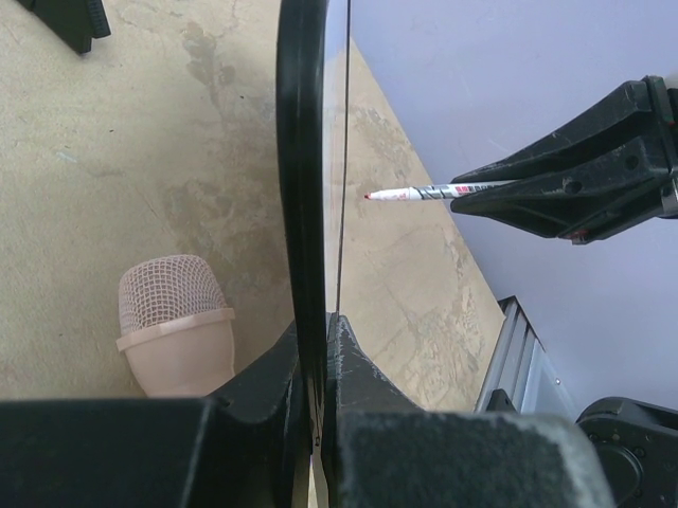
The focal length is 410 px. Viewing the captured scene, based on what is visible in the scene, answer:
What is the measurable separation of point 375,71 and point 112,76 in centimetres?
40.7

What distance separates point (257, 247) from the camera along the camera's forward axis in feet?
0.898

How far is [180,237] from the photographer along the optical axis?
0.232m

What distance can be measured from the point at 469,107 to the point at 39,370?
0.528m

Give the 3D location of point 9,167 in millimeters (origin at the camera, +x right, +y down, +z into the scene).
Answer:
(-149, -40, 181)

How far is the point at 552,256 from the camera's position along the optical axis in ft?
1.836

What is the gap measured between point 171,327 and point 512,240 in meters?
0.514

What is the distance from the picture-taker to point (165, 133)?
251 millimetres

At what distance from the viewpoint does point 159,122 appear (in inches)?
9.89

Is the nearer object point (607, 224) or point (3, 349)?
point (3, 349)

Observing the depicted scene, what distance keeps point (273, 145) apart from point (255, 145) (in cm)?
2.0

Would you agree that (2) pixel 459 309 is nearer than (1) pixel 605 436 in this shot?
No

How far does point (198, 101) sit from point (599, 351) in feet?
1.962

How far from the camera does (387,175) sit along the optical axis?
45.9 centimetres

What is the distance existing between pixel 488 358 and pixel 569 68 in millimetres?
350

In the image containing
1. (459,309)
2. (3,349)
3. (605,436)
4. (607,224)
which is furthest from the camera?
(459,309)

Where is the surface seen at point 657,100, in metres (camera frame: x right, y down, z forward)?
(0.169, -0.085, 0.221)

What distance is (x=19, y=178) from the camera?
18.2 centimetres

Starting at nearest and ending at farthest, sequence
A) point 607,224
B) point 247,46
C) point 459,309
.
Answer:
point 607,224, point 247,46, point 459,309

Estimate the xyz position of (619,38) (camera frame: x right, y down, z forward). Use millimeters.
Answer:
(298, -238, 444)

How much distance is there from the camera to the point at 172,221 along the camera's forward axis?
9.14 inches

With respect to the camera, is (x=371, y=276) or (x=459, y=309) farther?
(x=459, y=309)

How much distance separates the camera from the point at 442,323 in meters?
0.428
